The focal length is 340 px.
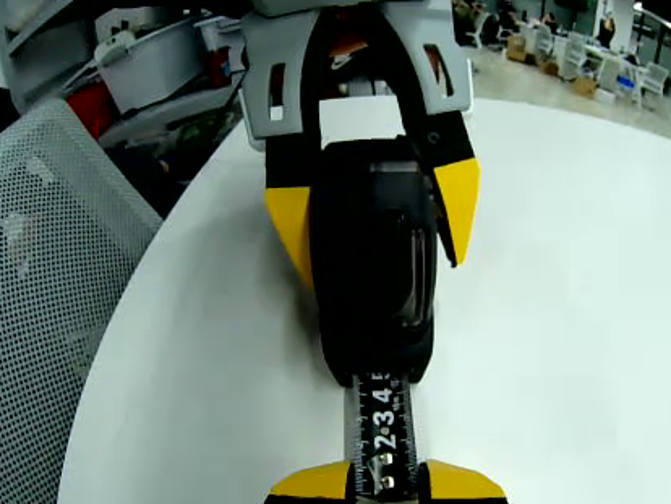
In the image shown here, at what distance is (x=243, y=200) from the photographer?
27.0 cm

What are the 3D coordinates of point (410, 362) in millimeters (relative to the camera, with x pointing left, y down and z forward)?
(-29, 42, 125)

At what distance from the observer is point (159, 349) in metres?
0.17

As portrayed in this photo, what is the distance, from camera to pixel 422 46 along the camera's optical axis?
0.12m

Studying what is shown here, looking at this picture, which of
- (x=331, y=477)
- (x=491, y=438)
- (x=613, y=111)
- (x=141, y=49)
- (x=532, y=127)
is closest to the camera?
(x=331, y=477)

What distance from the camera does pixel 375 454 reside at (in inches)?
4.23

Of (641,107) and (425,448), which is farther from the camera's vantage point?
(641,107)

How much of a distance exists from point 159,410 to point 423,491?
13.0 cm

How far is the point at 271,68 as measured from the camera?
13.4cm

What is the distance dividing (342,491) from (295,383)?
7.5 cm

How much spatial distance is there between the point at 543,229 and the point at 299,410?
0.20m

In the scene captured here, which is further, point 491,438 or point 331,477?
point 491,438

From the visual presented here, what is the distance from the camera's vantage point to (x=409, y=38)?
0.405 feet

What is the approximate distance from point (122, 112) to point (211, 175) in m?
1.10

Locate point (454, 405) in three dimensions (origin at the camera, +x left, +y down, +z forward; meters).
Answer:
(-0.049, 0.065, 0.128)

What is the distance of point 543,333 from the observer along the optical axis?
147 millimetres

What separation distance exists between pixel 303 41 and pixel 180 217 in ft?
0.61

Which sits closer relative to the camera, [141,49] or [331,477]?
[331,477]

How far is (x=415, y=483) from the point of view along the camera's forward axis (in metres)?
0.10

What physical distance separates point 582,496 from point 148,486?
18.9cm

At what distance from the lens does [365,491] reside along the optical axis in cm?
9.8

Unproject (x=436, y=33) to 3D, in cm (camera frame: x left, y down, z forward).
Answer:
(-3.9, -9.6, 12.2)

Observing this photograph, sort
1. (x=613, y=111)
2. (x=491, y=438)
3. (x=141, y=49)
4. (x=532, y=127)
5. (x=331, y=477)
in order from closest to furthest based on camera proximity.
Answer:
(x=331, y=477)
(x=491, y=438)
(x=532, y=127)
(x=141, y=49)
(x=613, y=111)
